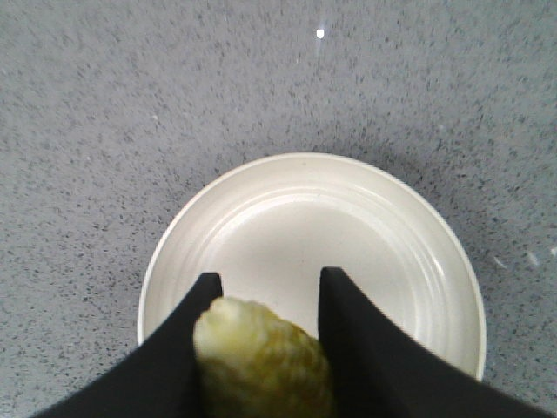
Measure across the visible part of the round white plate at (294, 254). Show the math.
Real size ≈ 18.4 cm
Opposite edges: (160, 240), (473, 273)
Size in the image = √((473 − 160)² + (273 − 240)²) = 315 px
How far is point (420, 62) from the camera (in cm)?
30.7
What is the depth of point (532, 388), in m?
0.258
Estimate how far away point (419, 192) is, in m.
0.286
